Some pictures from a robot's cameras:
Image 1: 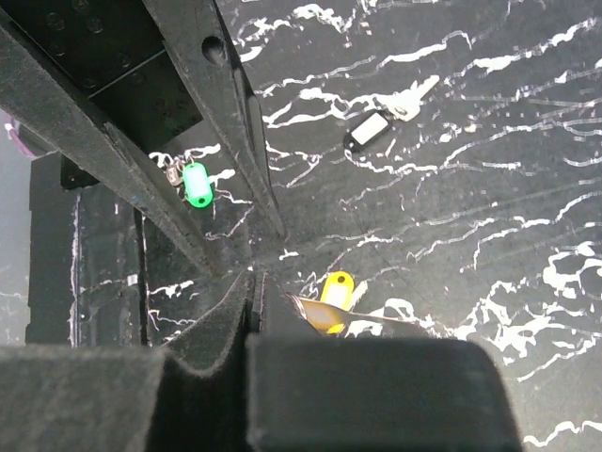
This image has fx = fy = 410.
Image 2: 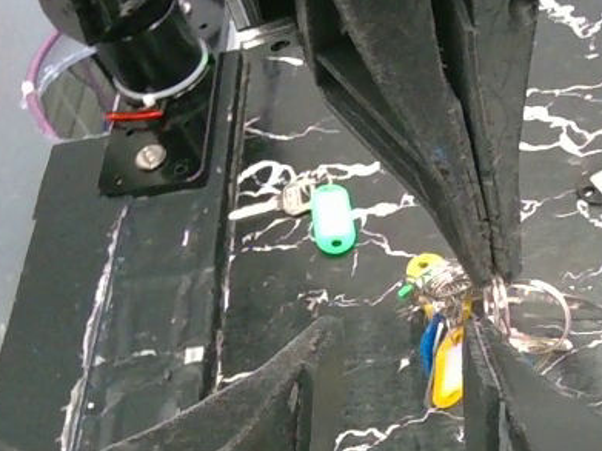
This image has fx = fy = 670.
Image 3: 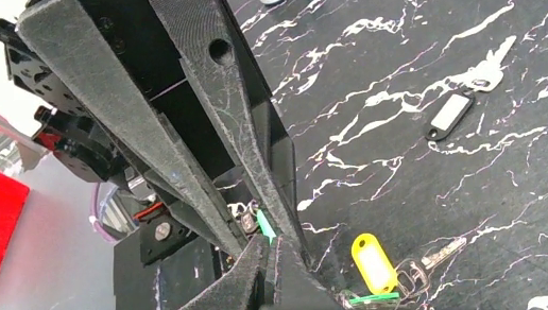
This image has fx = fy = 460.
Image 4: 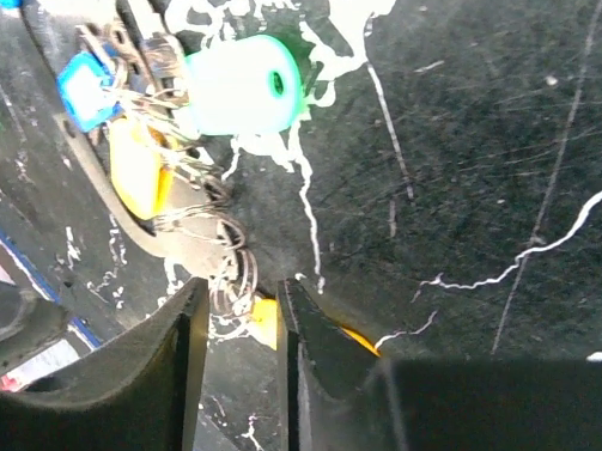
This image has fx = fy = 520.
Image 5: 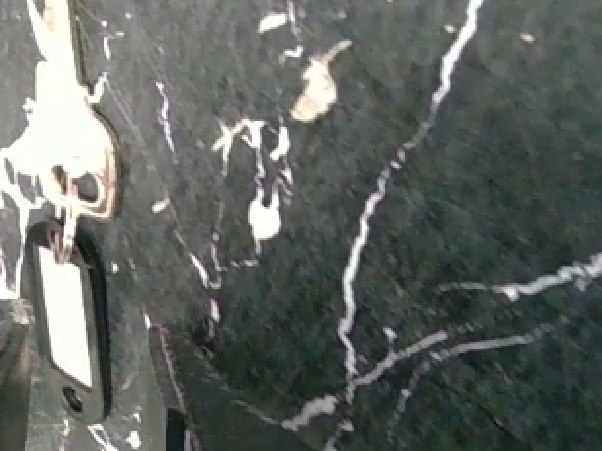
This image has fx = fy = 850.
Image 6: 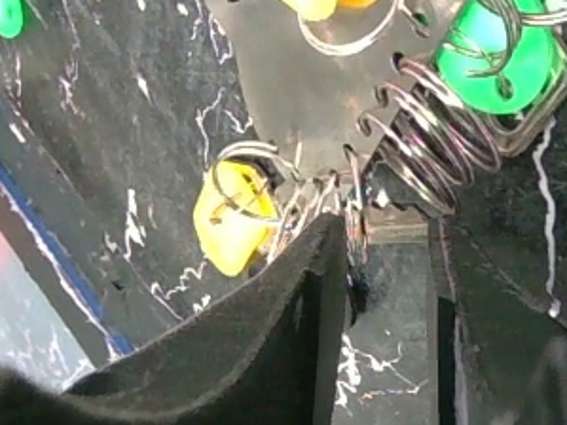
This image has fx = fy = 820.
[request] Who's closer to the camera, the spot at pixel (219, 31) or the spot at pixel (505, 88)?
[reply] spot at pixel (505, 88)
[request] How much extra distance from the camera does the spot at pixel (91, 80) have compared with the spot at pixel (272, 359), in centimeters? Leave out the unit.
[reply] 18.4
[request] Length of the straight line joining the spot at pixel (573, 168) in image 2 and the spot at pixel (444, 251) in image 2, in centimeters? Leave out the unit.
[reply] 9.2
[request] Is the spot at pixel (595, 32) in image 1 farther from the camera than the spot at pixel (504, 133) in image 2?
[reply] Yes
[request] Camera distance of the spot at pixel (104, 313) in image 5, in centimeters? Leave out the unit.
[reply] 16.3
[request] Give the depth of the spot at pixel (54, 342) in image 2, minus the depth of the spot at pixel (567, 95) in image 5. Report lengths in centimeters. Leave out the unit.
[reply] 30.4
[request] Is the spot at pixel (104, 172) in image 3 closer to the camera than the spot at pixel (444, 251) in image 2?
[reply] No
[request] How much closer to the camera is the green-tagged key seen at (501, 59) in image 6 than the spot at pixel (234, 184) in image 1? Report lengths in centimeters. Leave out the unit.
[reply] 25.6
